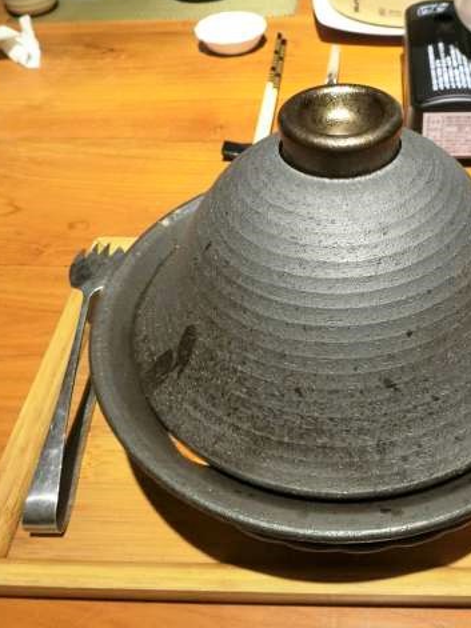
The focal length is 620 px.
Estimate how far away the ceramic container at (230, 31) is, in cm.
73.2
